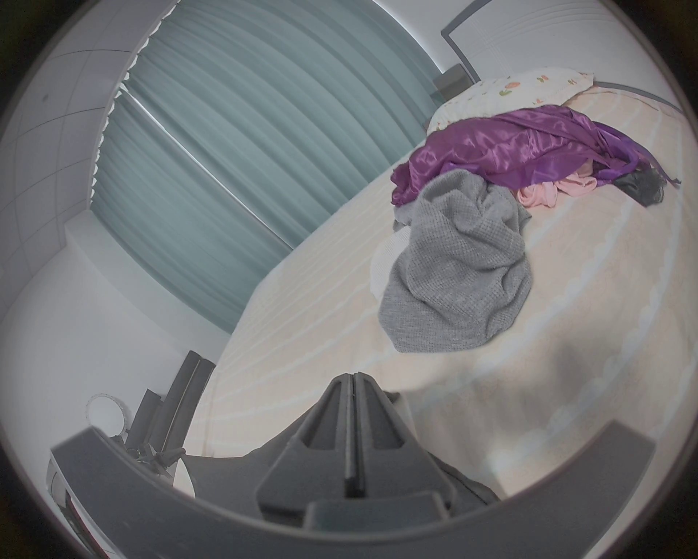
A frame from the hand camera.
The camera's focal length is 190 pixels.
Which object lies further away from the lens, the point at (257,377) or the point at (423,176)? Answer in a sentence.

Between the point at (257,377) and the point at (423,176), the greater distance from the camera belongs to the point at (257,377).

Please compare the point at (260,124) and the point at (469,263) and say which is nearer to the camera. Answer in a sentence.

Between the point at (260,124) and the point at (469,263), the one that comes first in depth is the point at (469,263).

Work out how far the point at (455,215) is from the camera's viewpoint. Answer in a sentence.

The camera sees the point at (455,215) at a depth of 161 mm.

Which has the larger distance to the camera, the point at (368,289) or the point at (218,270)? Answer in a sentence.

Of the point at (368,289) and the point at (218,270), the one with the larger depth is the point at (218,270).

